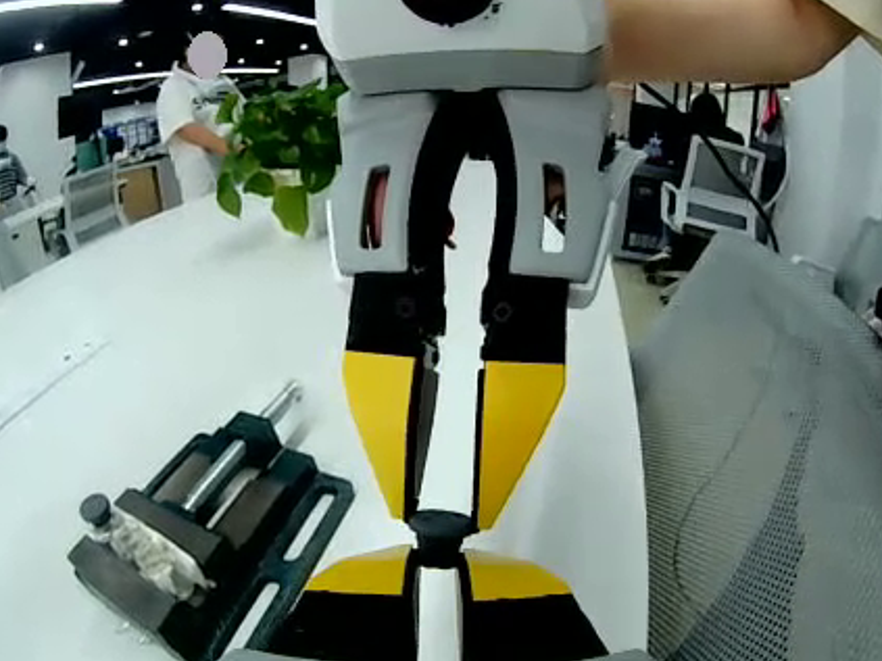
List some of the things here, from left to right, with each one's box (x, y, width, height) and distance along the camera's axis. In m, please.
gray mesh office chair: [63, 165, 62, 85]; 2.230 m
green potted plant: [217, 81, 129, 155]; 0.625 m
gray mesh office chair: [663, 138, 102, 102]; 1.807 m

